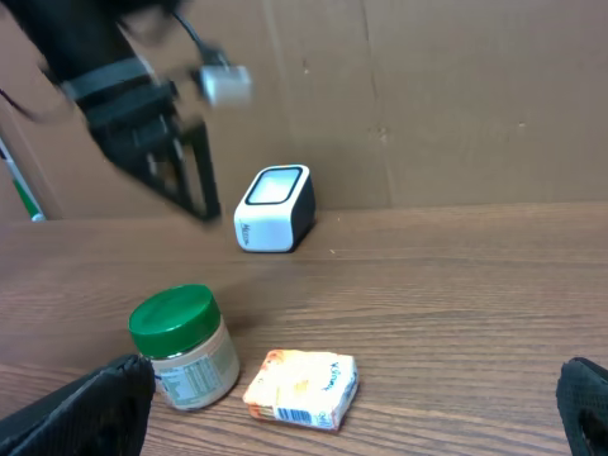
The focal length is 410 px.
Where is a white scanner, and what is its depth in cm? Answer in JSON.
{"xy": [274, 208], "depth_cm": 56.2}
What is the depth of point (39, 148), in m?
0.89
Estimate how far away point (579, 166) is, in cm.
55.6
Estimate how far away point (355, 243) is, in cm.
56.7
